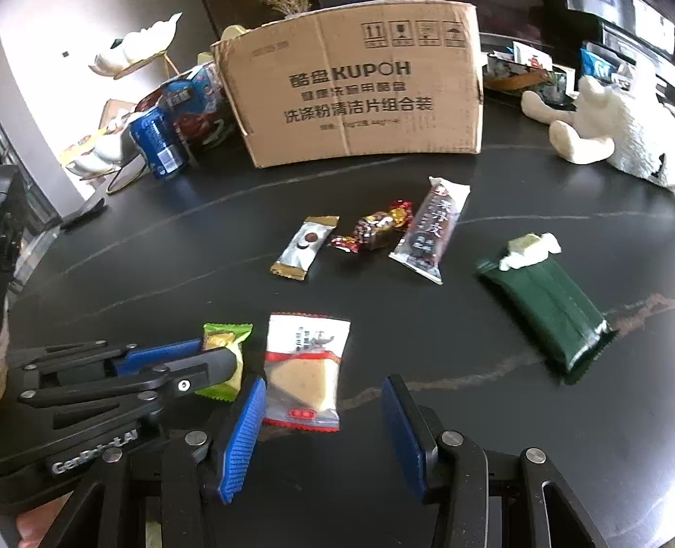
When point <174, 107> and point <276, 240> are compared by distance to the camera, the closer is point <276, 240>.
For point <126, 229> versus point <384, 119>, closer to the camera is point <384, 119>.
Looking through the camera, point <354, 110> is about 9.5 in away.
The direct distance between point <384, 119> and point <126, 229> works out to 13.3 in.
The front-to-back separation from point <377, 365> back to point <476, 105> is 2.6 in.
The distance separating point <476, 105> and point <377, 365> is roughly 9.2 in.
